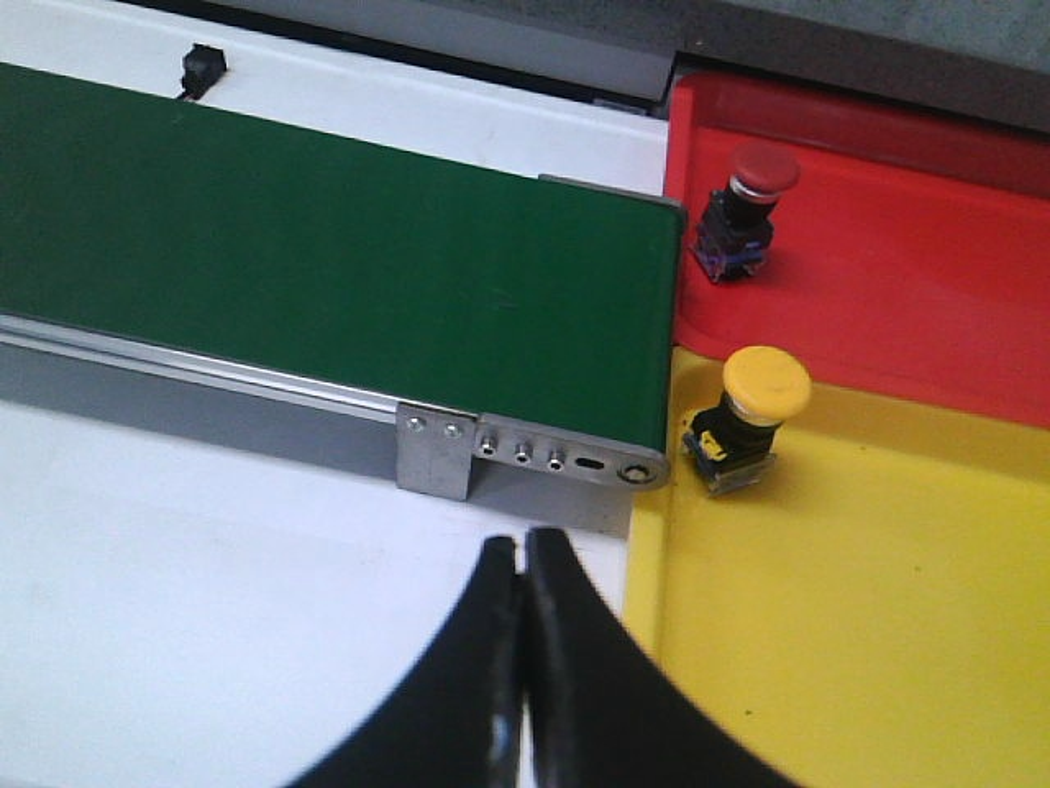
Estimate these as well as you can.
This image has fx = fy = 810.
Would someone who claims the yellow tray at pixel (847,608) lies right of the image centre be mistaken? -> No.
Swinging the camera to the right, is the yellow tray at pixel (847,608) lost from view later or earlier than the middle of the current shot? -> Later.
